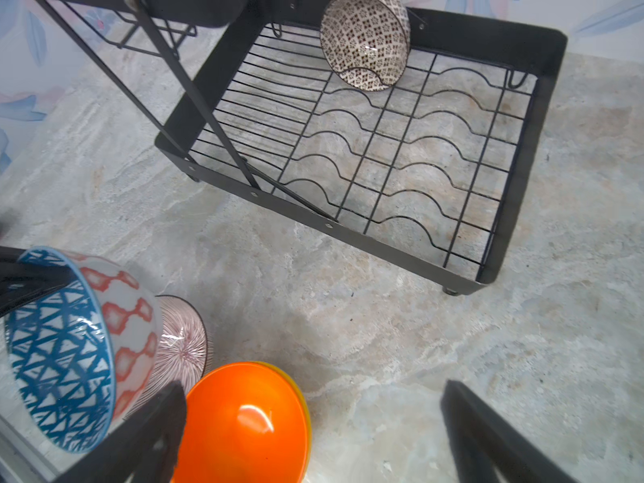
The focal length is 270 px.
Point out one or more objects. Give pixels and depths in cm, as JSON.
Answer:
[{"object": "mosaic bowl", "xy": [365, 44], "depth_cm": 37.3}]

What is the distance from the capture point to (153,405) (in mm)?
69

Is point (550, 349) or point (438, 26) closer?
point (550, 349)

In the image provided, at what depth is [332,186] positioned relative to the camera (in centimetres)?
35.2

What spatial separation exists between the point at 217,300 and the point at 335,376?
166 millimetres

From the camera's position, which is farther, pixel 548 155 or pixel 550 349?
pixel 548 155

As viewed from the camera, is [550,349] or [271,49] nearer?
[550,349]

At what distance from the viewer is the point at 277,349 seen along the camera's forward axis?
30.9 centimetres

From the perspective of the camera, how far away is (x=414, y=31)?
36.3cm

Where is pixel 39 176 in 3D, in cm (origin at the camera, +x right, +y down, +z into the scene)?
(-48.3, -10.5, 44.8)

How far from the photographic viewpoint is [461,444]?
0.268 ft

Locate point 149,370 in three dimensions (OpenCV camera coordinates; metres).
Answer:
(-0.105, 0.074, 0.162)

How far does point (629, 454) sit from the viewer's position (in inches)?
9.52

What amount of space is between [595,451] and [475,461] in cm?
28.3

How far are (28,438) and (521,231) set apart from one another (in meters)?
0.631

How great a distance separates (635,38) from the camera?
13.15 inches

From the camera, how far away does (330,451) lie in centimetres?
27.3

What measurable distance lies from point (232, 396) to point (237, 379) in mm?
19
